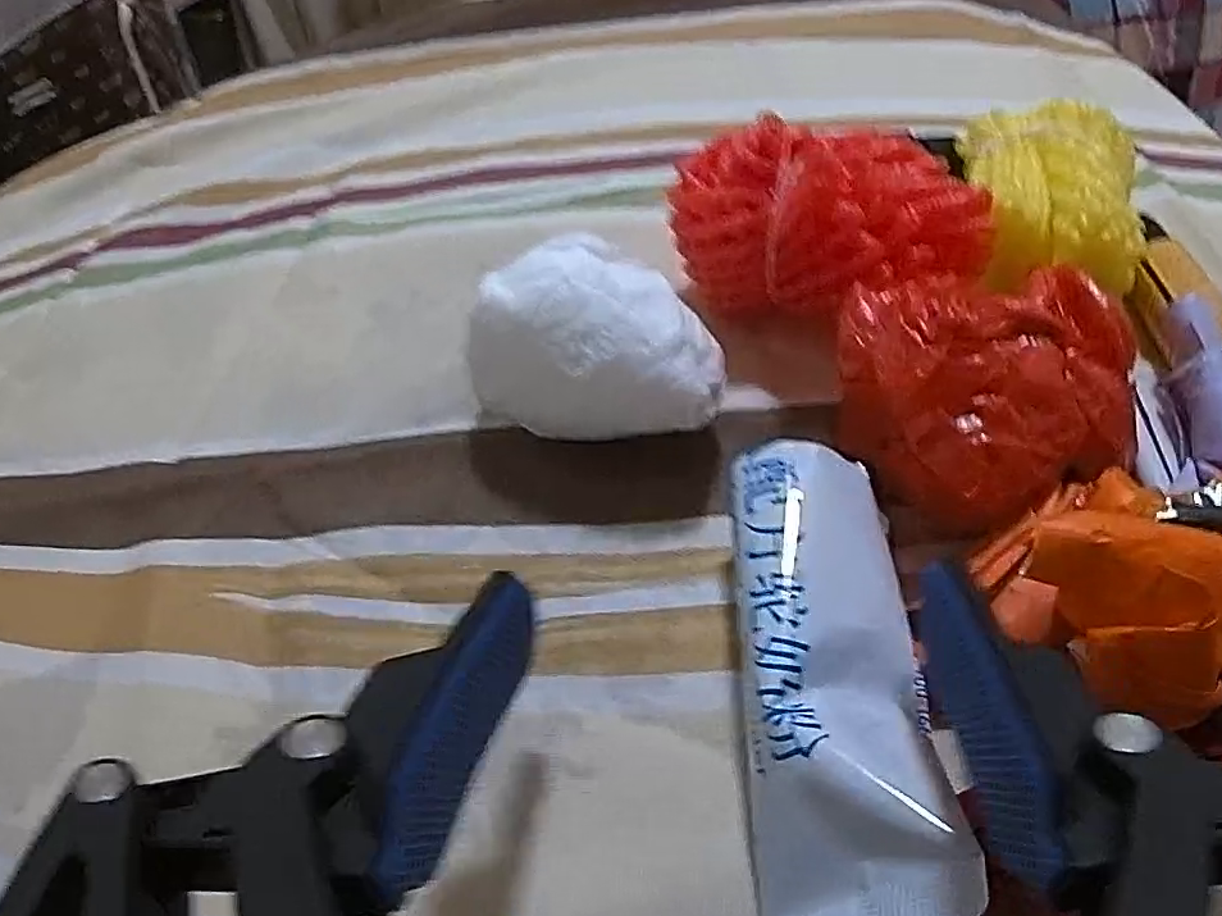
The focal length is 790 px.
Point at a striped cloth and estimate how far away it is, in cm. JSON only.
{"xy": [140, 456], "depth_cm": 18.1}
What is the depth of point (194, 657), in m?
0.140
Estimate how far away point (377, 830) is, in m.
0.062
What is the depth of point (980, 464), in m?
0.139
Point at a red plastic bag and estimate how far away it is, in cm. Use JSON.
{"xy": [980, 399], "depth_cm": 14.0}
